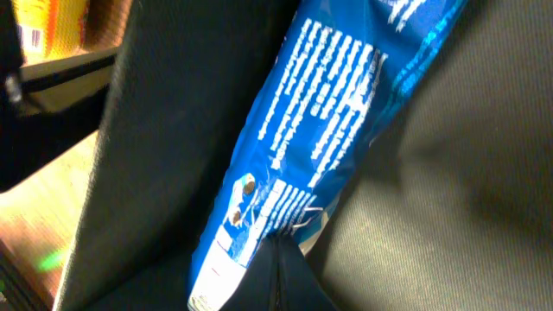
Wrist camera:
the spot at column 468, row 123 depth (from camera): 3.8 inches.
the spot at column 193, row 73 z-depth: 3.1 inches.
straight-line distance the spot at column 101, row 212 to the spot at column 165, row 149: 1.0 inches.
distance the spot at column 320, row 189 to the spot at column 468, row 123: 2.2 inches.
